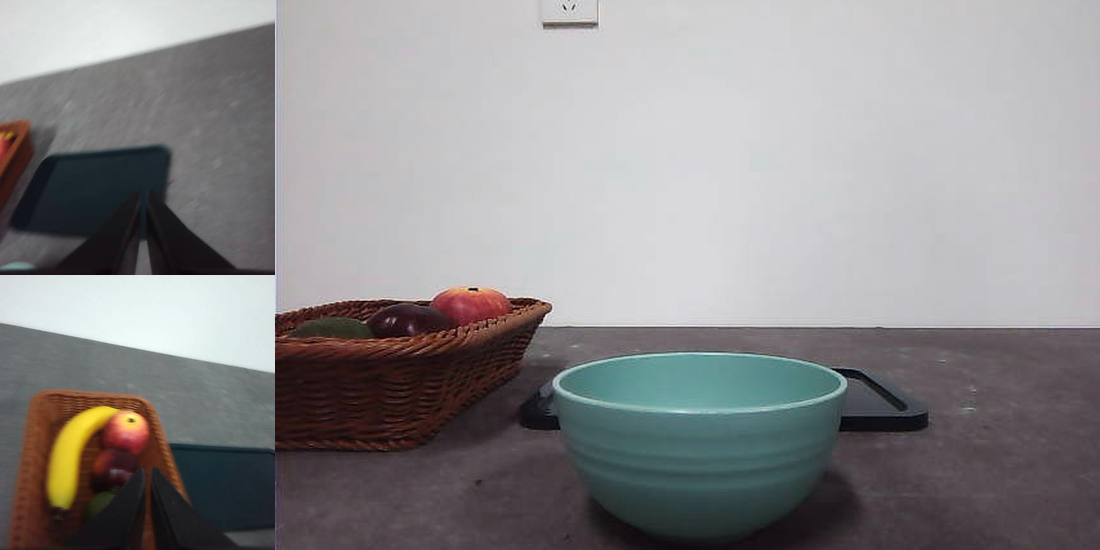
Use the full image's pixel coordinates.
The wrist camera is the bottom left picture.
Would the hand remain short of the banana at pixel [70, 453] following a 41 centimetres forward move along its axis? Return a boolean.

false

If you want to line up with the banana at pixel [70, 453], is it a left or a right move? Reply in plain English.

To center on the banana at pixel [70, 453], the arm must translate left.

